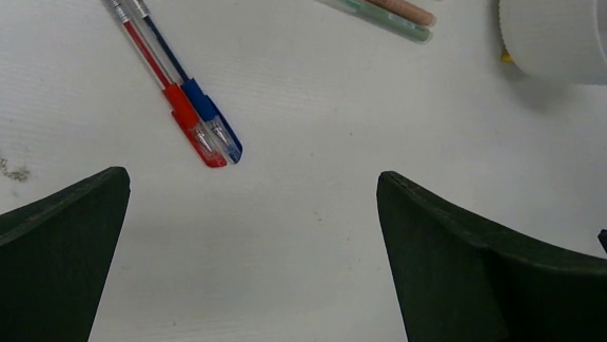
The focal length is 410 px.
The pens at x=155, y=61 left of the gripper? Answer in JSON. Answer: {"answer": true}
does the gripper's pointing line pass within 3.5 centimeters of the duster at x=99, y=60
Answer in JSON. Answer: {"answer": null}
